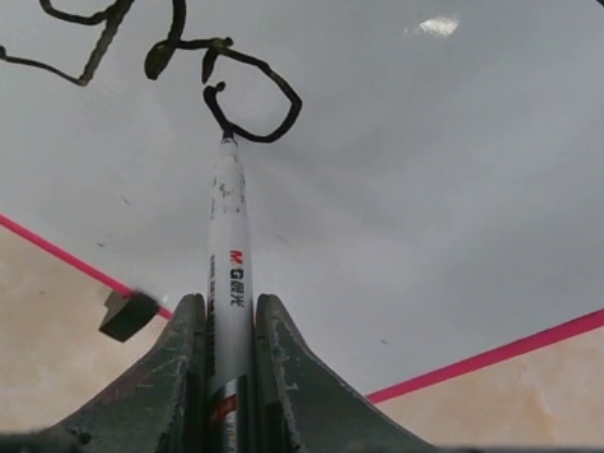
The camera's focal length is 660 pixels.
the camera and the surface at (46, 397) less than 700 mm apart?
yes
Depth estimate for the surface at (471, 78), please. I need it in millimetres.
Looks like 148 mm.
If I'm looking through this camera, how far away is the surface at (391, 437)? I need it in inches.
It's roughly 2.8 in from the lens.
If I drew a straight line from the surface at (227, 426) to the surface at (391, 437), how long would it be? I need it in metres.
I'd say 0.029 m.
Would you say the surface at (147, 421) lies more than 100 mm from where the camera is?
no
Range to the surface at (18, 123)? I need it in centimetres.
The depth is 20.3 cm.
